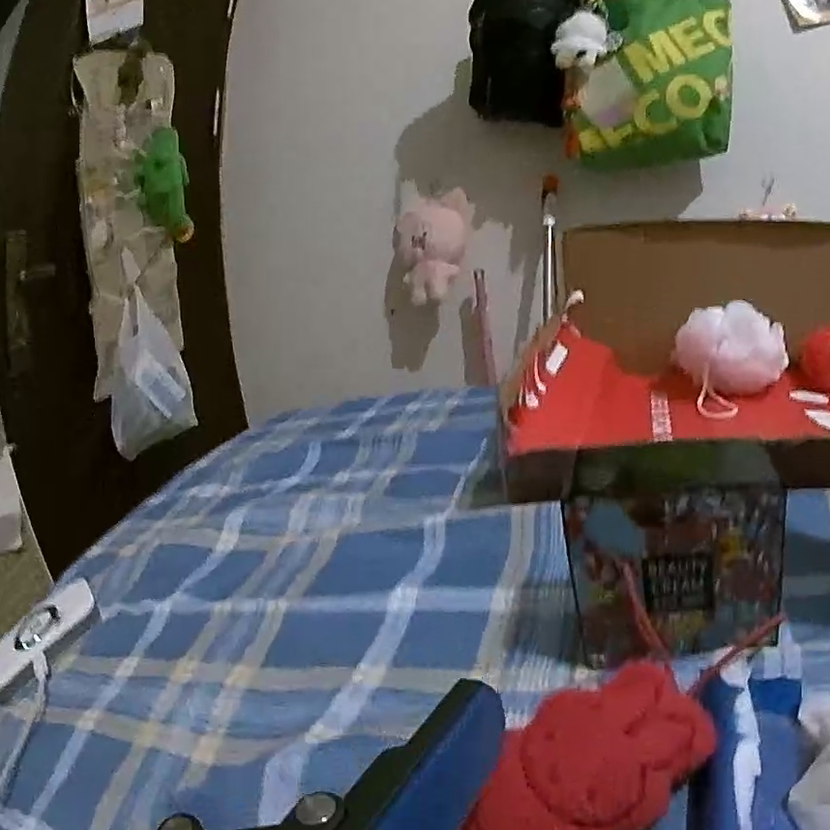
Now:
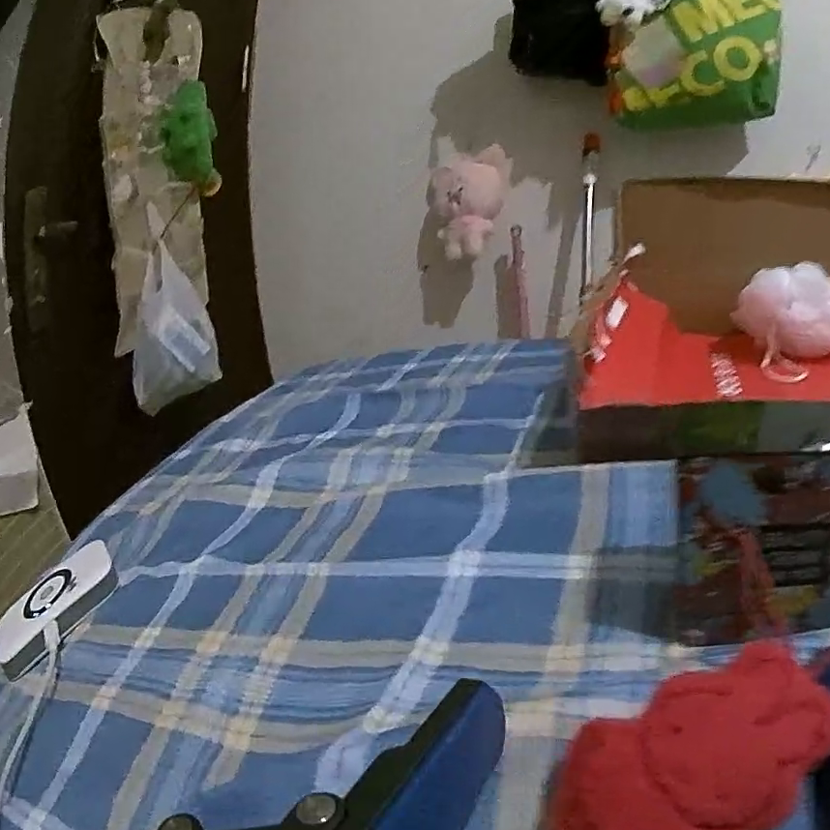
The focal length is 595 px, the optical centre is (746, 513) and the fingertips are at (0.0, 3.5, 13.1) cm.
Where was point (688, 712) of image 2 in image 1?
[561, 721]
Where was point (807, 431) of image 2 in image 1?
[681, 469]
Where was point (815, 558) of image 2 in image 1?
[699, 586]
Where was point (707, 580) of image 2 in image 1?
[602, 609]
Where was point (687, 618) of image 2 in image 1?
[588, 644]
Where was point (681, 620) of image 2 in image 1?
[585, 646]
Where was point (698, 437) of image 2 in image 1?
[590, 477]
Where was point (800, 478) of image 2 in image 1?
[676, 512]
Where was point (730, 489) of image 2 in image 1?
[613, 525]
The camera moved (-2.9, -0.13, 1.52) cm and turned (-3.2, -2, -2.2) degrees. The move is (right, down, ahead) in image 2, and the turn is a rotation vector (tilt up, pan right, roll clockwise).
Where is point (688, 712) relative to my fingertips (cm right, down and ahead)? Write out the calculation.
Same point in image 1: (561, 721)
Lens distortion: too large to triangulate
Depth ≈ 12.5 cm
Right of the camera ≈ -1.3 cm
Down from the camera ≈ 4.4 cm
Offset = (right, down, depth) - fingertips = (-1.3, 4.4, 12.5) - (0.0, 3.5, 13.1) = (-1.3, 0.9, -0.6) cm
Is that point where the fingertips would close? yes
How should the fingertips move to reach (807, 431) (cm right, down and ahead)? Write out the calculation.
Same point in image 1: (681, 469)
Lens distortion: small
With the camera's turn undone = (681, 469) rotated by (3.2, 2, 2.2) degrees = (704, 434)
Shift in x = 704 - 807 = -103 px
Pixels from centre = 704 - 746 = -42 px
Depth = (focal length × move right - pixels from centre × move ahead) / shift = (595 × (-2.9) - (-42) × 1.52) / (-103) = (-1725.5 - (-63.84)) / (-103) = -1661.66 / (-103) = 16.1 cm
Right of the camera = (x - centre x) × depth / focal length = (807 - 746) × 16.1 / 595 = 1.7 cm
Down from the camera = (y - centre y) × depth / focal length = (431 - 513) × 16.1 / 595 = -2.2 cm
Offset = (right, down, depth) - fingertips = (1.7, -2.2, 16.1) - (0.0, 3.5, 13.1) = (1.7, -5.7, 3.0) cm
Is that point where the fingertips would close? no
